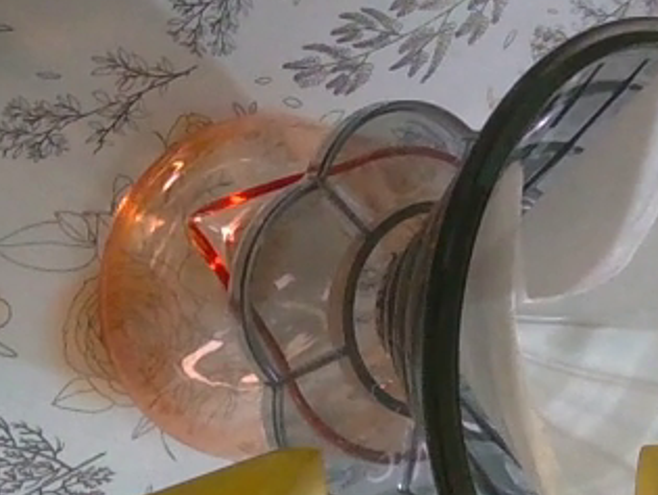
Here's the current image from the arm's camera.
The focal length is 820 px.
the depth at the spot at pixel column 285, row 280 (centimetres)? about 17.3 centimetres
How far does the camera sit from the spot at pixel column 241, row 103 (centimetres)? about 26.5 centimetres
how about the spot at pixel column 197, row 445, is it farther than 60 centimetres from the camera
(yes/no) no
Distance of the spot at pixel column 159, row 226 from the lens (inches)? about 10.0 inches
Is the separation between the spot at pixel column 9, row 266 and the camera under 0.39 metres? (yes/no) yes
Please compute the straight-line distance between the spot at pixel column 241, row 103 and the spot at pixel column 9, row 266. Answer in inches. about 3.2 inches
